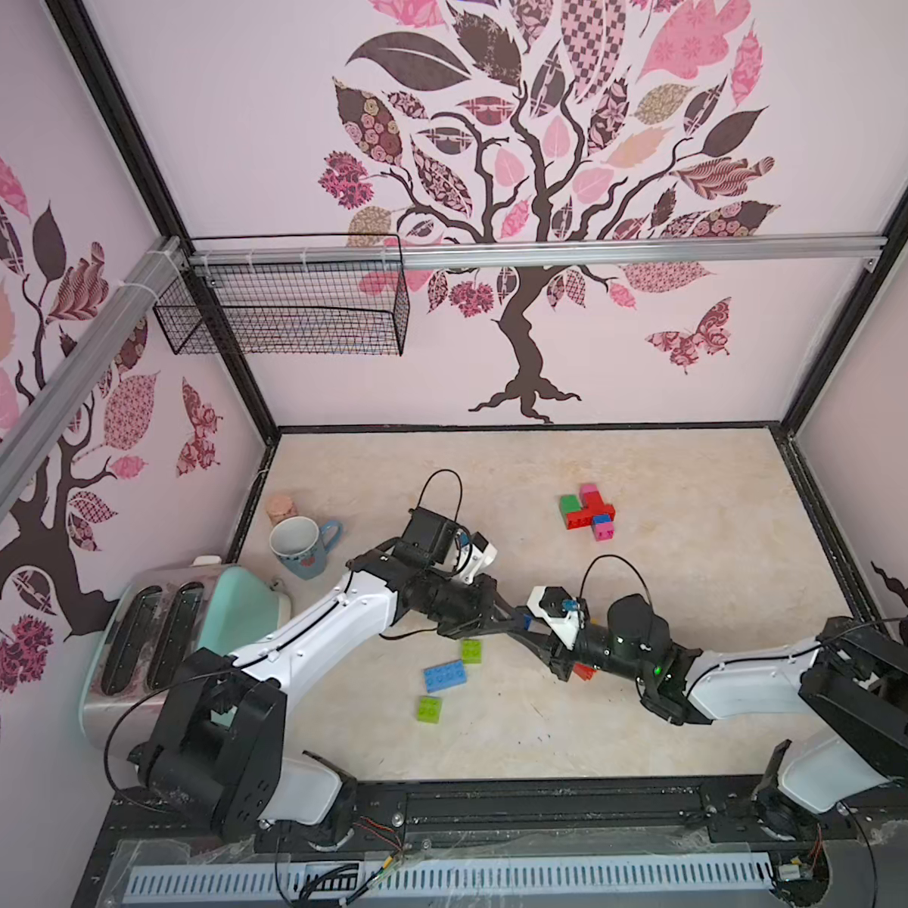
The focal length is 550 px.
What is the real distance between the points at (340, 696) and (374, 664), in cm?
7.0
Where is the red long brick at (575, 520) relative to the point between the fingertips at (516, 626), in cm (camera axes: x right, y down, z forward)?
11.8, -13.6, 26.0
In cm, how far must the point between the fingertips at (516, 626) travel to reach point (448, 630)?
10.5
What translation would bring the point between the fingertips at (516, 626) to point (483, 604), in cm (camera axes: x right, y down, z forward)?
-4.4, -5.1, -8.3
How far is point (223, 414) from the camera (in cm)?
108.8
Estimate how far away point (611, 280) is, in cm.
102.2
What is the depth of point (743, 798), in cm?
76.2
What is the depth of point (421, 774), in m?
0.799
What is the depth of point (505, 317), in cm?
107.7
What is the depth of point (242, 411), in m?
1.171
